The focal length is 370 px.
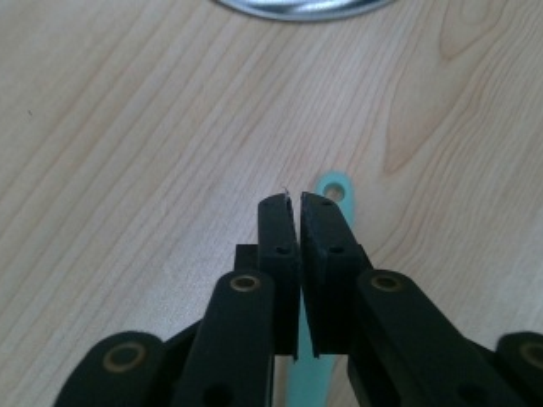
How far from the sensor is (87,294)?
0.140m

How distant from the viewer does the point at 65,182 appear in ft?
0.493

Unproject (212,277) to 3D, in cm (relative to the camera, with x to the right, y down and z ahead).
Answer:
(-2.2, 2.8, 13.9)

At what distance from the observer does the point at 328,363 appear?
0.372ft

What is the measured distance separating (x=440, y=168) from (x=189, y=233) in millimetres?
101

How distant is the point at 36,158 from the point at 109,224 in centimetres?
4.6

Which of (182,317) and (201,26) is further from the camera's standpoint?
(201,26)

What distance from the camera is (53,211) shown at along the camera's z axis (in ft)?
0.485

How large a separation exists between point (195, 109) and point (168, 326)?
8.8 centimetres

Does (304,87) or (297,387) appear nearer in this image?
(297,387)

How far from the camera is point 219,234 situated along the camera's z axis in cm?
14.2

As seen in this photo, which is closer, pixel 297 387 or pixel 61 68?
pixel 297 387

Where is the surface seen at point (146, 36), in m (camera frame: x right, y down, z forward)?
(-0.057, -0.076, 0.165)

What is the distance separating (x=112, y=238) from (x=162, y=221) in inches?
0.82

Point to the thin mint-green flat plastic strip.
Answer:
(336,199)

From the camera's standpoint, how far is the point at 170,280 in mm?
139

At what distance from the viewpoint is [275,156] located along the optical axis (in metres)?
0.149

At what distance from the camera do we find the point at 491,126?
0.484ft
